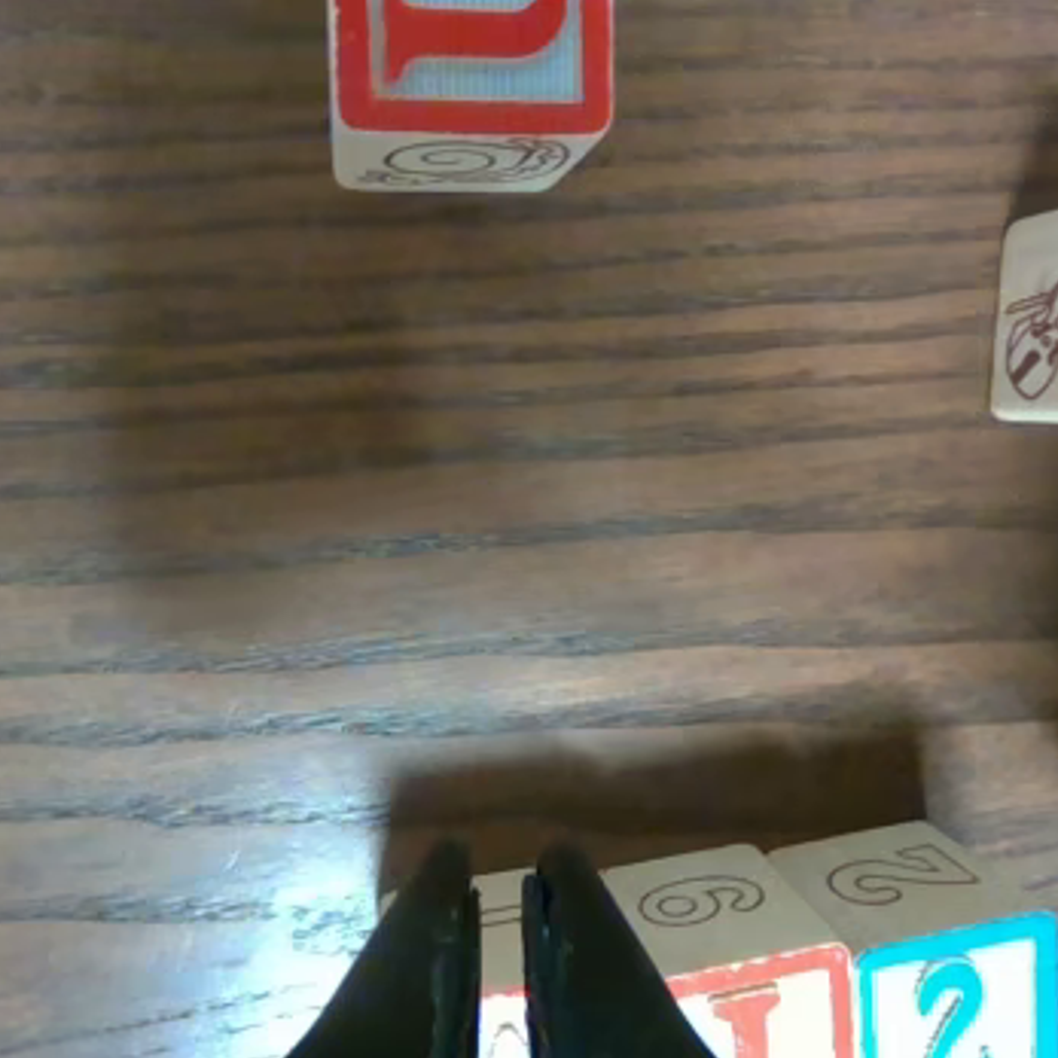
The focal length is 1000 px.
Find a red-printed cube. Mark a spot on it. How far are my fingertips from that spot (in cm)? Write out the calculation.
Where the fingertips would meet: pixel (485, 897), depth ~ 9.5 cm
Red-printed cube: pixel (464, 86), depth ~ 10.4 cm
Forward = object depth - fingertip depth = 10.4 - 9.5 = 0.9 cm
Right of the fingertips ~ -0.2 cm
Down from the fingertips ~ -8.2 cm
Straight-line distance = sqrt(forward**2 + right**2 + down**2) = sqrt(0.9**2 + (-0.2)**2 + (-8.2)**2) = 8.3 cm
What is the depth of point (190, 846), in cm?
14.1
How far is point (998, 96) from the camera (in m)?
0.146
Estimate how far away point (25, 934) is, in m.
0.139
